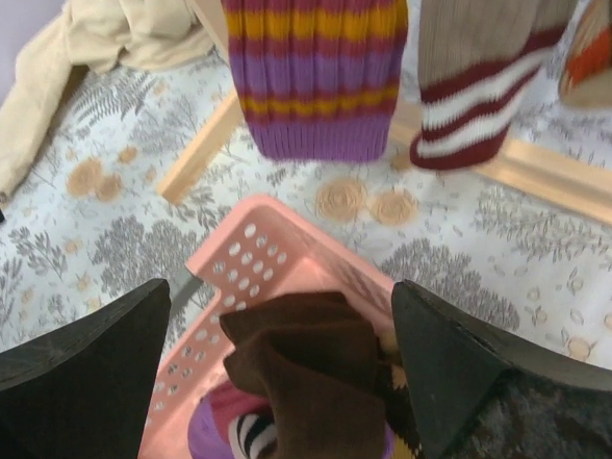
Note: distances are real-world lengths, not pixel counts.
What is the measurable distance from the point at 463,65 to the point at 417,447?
180 millimetres

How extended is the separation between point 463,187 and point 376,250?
0.07m

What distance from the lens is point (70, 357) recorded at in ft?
0.27

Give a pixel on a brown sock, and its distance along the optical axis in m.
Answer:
[305, 361], 0.209 m

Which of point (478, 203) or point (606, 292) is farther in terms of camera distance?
point (478, 203)

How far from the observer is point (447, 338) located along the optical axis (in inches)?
4.02

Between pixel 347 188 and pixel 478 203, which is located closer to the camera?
pixel 478 203

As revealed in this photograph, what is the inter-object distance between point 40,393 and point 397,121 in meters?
0.31

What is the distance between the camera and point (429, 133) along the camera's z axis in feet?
0.63

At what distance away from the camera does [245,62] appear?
18.8cm

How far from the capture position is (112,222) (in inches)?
16.28

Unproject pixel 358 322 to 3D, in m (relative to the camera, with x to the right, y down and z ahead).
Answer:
(0.027, 0.049, 0.240)

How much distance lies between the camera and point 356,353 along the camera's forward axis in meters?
0.22

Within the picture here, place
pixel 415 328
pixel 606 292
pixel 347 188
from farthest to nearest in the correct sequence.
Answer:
pixel 347 188, pixel 606 292, pixel 415 328

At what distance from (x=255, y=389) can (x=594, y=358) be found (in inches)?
7.46

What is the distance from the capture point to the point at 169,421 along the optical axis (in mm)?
314

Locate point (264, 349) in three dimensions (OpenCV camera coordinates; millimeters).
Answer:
(-19, 55, 204)

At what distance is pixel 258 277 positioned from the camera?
30.5 centimetres
